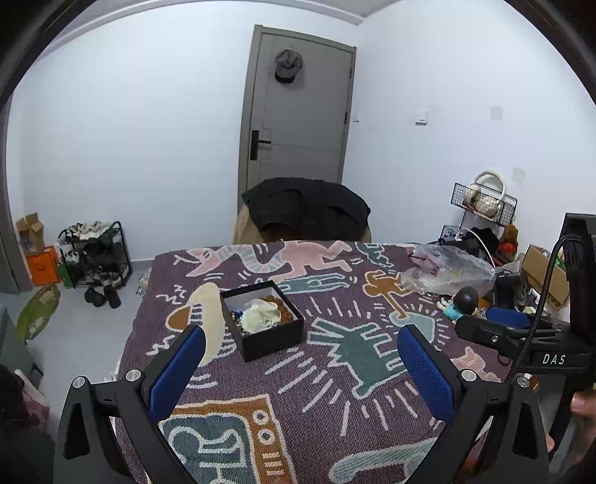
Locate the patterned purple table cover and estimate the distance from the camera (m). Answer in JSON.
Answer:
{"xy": [328, 372], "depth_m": 0.322}

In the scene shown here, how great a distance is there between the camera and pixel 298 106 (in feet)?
4.953

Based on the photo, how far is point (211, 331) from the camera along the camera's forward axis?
370mm

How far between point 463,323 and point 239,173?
1.760m

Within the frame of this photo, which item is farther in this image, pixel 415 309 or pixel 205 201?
pixel 205 201

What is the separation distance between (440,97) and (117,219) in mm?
2376

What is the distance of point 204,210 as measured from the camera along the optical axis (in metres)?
1.691

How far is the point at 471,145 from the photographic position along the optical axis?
2.443ft

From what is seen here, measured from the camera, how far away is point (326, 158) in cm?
181.2

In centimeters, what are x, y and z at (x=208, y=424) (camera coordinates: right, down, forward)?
(-11.6, 20.8, 21.6)

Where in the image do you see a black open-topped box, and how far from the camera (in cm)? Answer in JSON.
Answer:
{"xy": [262, 321], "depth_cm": 35.6}

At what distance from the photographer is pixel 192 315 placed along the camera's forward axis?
1.299 feet

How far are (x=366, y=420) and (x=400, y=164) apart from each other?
1382 millimetres

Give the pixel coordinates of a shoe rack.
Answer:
(95, 255)

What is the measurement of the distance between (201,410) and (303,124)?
1.873m

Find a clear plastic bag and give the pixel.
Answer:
(447,270)

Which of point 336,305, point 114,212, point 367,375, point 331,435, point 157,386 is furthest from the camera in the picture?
point 114,212

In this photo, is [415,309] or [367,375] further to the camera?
[415,309]

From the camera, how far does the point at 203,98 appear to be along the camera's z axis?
1259mm

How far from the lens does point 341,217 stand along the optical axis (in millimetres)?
837

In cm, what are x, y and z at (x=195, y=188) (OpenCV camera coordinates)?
(-80.8, -54.5, 157.6)
